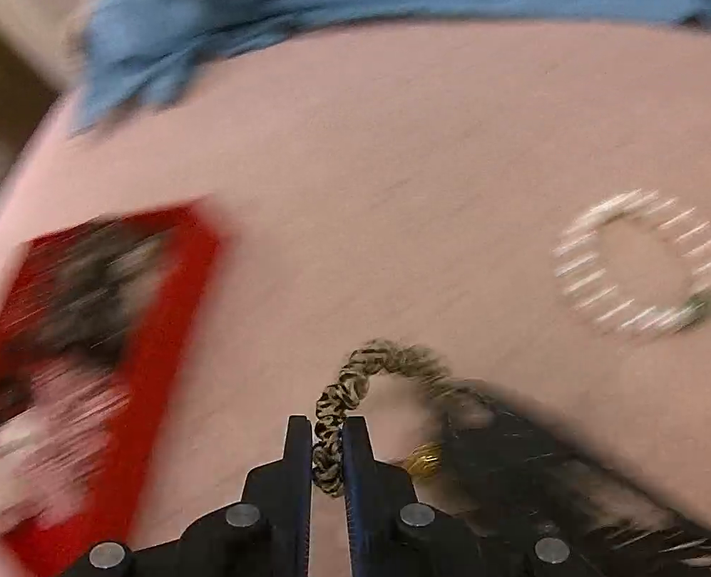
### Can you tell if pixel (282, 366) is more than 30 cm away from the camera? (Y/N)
N

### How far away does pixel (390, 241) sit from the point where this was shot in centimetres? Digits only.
20.7

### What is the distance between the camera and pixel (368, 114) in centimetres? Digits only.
26.2

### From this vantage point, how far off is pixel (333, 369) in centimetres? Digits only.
18.4

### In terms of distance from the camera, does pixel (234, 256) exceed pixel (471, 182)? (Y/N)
Y

